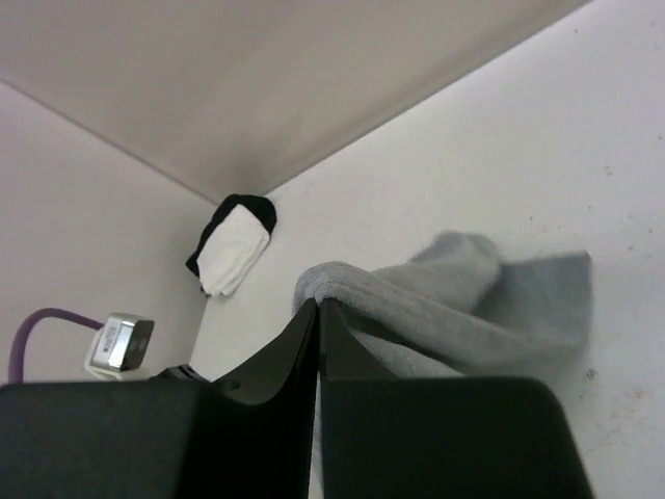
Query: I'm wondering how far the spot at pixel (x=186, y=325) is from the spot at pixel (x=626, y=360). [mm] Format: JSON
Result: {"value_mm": 821}
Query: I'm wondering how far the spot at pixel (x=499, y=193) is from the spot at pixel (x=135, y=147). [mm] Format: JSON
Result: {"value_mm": 776}
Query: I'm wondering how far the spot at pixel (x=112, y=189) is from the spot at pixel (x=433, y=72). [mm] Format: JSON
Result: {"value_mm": 692}
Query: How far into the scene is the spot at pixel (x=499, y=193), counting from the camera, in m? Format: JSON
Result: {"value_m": 0.449}
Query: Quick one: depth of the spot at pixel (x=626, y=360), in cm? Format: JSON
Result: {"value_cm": 30.3}
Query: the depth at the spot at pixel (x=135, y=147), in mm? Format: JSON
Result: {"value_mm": 888}
